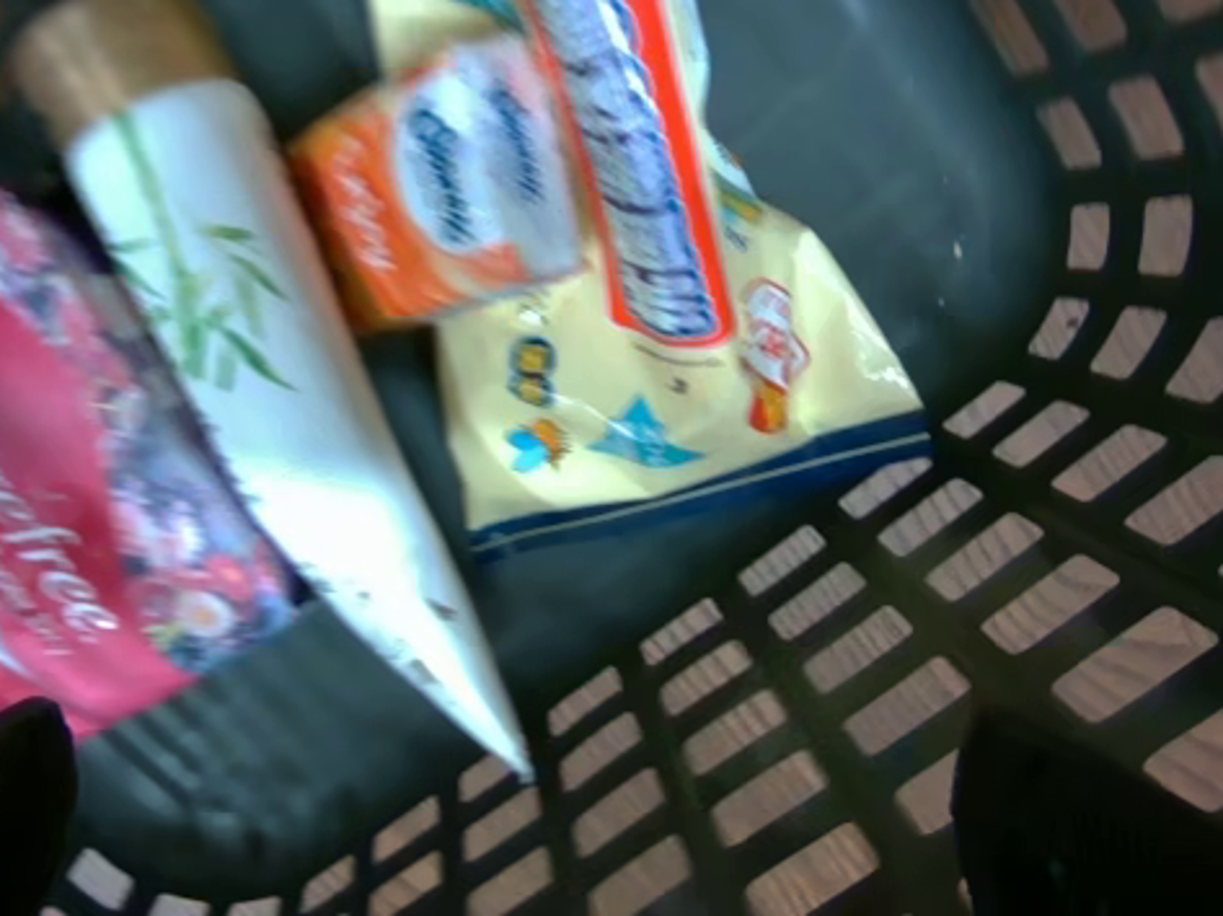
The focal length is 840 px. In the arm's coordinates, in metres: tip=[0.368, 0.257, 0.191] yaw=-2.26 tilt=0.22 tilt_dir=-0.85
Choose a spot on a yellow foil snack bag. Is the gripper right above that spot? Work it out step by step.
Yellow foil snack bag: pixel (686, 381)
Spot straight below the gripper: (480, 449)
Gap right in the picture ≈ 0.054 m
Gap up in the picture ≈ 0.021 m
Picture right, in the arm's axes = (cos(yaw), sin(yaw)) = (cos(-2.26), sin(-2.26)) = (-0.636, -0.772)
Picture up, in the arm's axes = (-sin(yaw), cos(yaw)) = (0.772, -0.636)
Move = gap right * picture right + gap up * picture up = 0.054 * (-0.636, -0.772) + 0.021 * (0.772, -0.636) = (-0.018, -0.055) m
Target = tip + move = (0.368, 0.257) + (-0.018, -0.055) = (0.350, 0.202) m
Distance to move = sqrt((-0.018)^2 + (-0.055)^2) = 0.058 m
Lined up (within 0.02 m)? 0.058 >= 0.02, so no
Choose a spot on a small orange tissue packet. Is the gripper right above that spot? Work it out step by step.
Small orange tissue packet: pixel (427, 166)
Spot straight below the gripper: (480, 449)
Gap right in the picture ≈ -0.013 m
Gap up in the picture ≈ 0.074 m
Picture right, in the arm's axes = (cos(yaw), sin(yaw)) = (cos(-2.26), sin(-2.26)) = (-0.636, -0.772)
Picture up, in the arm's axes = (-sin(yaw), cos(yaw)) = (0.772, -0.636)
Move = gap right * picture right + gap up * picture up = -0.013 * (-0.636, -0.772) + 0.074 * (0.772, -0.636) = (0.065, -0.037) m
Target = tip + move = (0.368, 0.257) + (0.065, -0.037) = (0.433, 0.220) m
Distance to move = sqrt(0.065^2 + (-0.037)^2) = 0.075 m
Lined up (within 0.02 m)? 0.075 >= 0.02, so no
